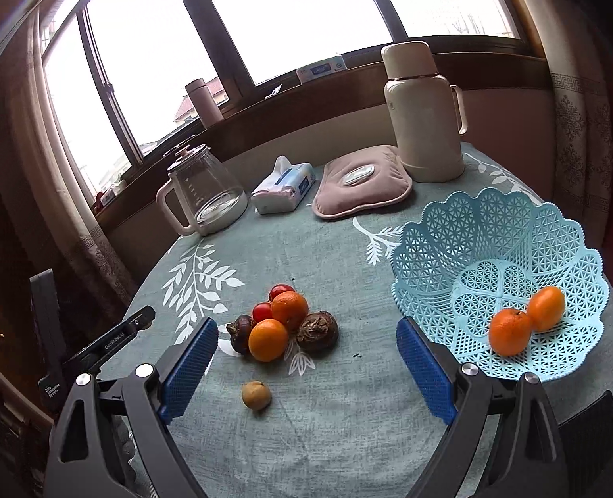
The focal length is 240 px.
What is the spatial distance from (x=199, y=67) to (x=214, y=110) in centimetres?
25.6

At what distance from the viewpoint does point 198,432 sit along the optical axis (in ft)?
0.587

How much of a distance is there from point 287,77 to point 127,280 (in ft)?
3.460

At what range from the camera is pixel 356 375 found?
18.8 centimetres

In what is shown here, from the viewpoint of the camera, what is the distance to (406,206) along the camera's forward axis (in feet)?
1.110

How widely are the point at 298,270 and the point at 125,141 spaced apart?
37.93 inches

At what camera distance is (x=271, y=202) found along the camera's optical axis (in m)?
0.476

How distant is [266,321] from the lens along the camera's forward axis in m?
0.229

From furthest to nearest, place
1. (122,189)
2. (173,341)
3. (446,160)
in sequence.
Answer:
(122,189), (446,160), (173,341)

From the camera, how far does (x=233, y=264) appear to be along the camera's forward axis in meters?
0.400

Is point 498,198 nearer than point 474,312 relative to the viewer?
No

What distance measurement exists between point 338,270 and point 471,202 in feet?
0.597

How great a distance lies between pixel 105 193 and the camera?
76.9 centimetres

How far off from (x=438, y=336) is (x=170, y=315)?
385mm

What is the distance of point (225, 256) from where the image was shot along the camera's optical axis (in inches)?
16.84

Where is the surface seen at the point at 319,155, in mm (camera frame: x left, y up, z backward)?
(-36, 257, -637)

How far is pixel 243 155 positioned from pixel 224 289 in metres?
0.453

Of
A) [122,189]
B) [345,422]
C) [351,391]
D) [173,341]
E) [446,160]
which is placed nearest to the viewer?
[345,422]

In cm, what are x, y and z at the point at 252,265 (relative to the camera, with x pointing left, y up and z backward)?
(8.4, -2.6, -37.5)

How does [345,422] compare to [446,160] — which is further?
[446,160]

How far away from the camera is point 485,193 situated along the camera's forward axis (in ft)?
0.709

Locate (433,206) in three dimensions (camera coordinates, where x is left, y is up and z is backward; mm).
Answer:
(-135, 45, -233)

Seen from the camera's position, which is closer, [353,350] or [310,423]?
[310,423]
